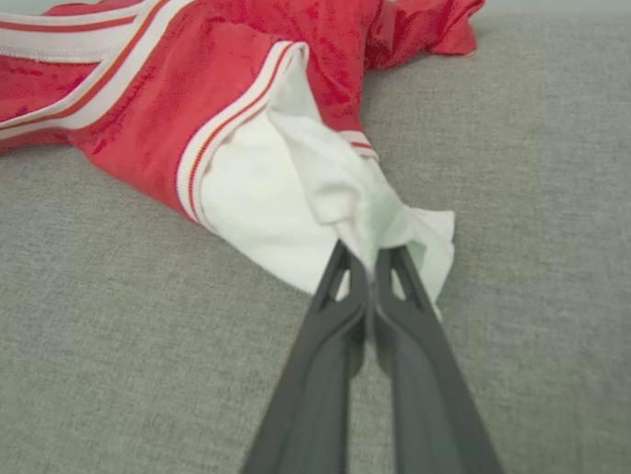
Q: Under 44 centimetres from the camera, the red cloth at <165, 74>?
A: Yes
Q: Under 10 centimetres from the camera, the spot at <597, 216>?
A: No
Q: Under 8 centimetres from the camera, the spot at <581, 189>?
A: No
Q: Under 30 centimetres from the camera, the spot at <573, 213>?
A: Yes
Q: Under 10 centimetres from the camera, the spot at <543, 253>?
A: No
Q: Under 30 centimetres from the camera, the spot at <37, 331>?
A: Yes
